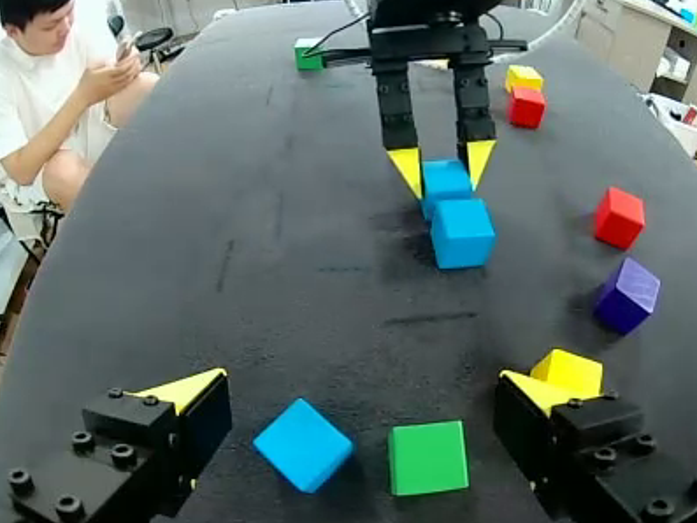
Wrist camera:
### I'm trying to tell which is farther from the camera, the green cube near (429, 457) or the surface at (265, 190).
surface at (265, 190)

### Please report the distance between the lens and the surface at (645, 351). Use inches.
6.9

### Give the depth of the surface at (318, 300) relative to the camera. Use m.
0.214

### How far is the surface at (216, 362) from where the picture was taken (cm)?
19.3

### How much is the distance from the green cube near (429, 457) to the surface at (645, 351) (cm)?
16.2

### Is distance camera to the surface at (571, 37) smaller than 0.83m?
Yep

